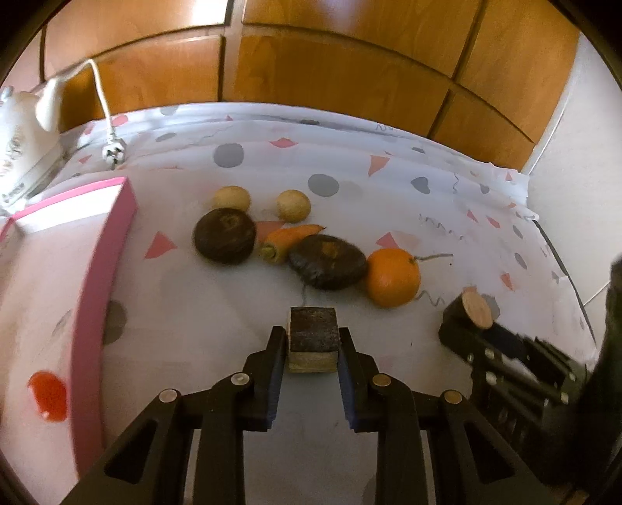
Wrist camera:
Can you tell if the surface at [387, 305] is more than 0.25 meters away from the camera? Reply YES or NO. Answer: NO
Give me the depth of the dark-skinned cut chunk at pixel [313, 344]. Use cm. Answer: approx. 10.4 centimeters
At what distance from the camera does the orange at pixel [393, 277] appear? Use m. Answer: approx. 0.140 meters
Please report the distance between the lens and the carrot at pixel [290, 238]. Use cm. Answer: approx. 15.4 centimeters
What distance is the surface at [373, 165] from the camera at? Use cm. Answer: approx. 24.5 centimeters
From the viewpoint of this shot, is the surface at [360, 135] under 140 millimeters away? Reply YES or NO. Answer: NO
